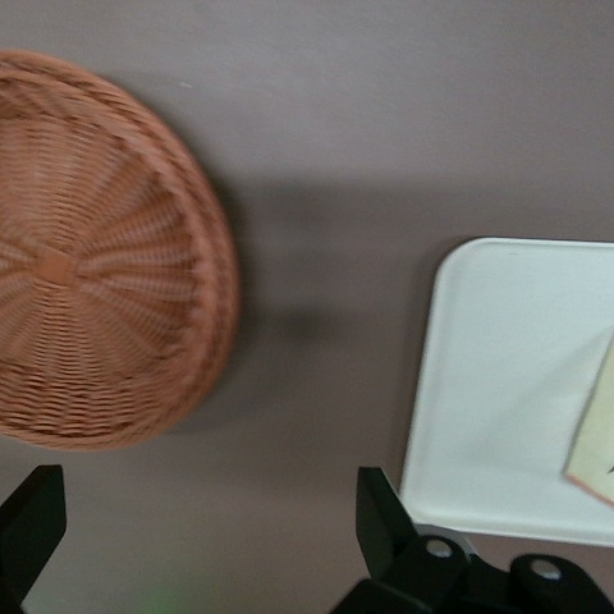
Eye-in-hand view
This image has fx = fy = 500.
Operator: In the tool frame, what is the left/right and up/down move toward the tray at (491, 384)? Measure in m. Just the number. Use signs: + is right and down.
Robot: [+0.204, +0.041]
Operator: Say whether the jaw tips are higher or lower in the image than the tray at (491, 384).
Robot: lower
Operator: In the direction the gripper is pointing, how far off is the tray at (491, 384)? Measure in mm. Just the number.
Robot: 224
